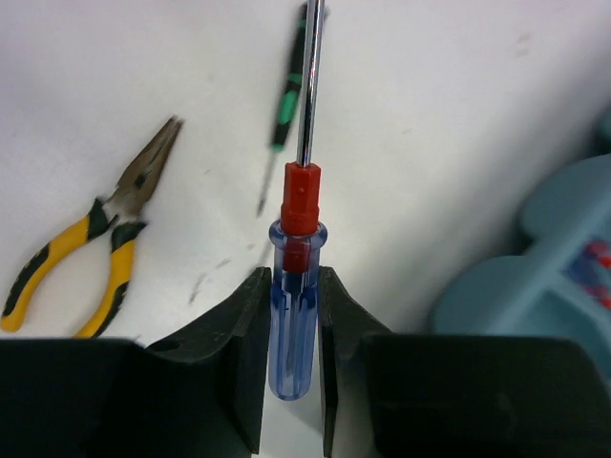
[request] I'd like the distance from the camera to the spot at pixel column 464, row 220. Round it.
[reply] 33 centimetres.
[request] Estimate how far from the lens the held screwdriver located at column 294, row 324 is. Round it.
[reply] 14 centimetres.
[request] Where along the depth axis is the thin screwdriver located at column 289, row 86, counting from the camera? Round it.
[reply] 25 centimetres.
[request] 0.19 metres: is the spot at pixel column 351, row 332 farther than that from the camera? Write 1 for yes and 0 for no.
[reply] 0
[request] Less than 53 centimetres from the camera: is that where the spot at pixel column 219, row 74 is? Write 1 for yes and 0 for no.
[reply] 1
